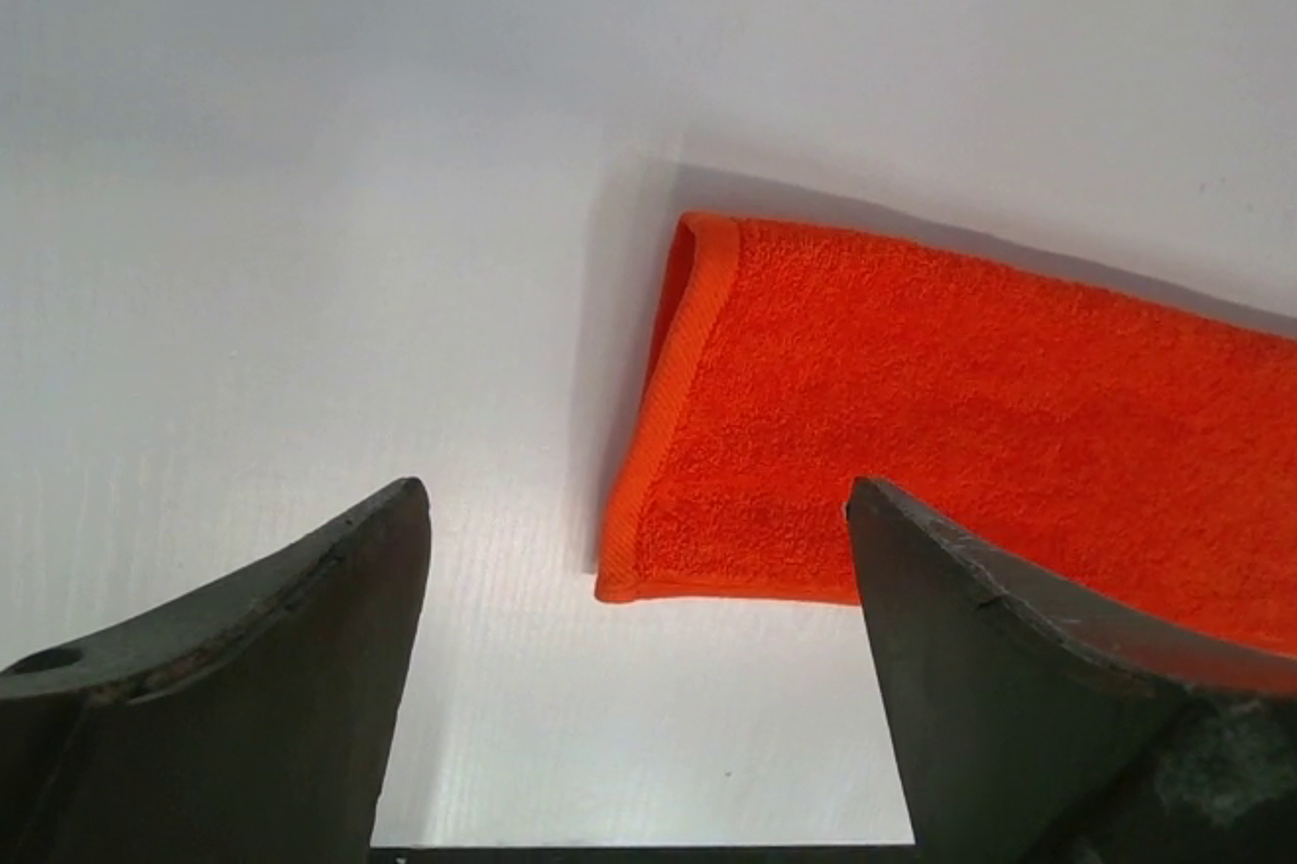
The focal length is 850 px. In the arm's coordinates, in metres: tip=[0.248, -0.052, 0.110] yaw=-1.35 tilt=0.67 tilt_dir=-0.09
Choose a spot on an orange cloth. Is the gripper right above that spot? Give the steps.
Orange cloth: pixel (1219, 469)
Where the gripper would land: (561, 371)
Offset right in the picture ≈ 0.230 m
Offset up in the picture ≈ -0.047 m
Picture right, in the arm's axes = (cos(yaw), sin(yaw)) = (cos(-1.35), sin(-1.35)) = (0.219, -0.976)
Picture up, in the arm's axes = (-sin(yaw), cos(yaw)) = (0.976, 0.219)
Move = offset right × picture right + offset up × picture up = 0.230 × (0.219, -0.976) + (-0.047) × (0.976, 0.219) = (0.004, -0.235) m
Target = tip + move = (0.248, -0.052) + (0.004, -0.235) = (0.252, -0.287) m
Distance to move = √(0.004² + (-0.235)²) = 0.235 m
Lined up (within 0.02 m)? 0.235 ≥ 0.02, so no
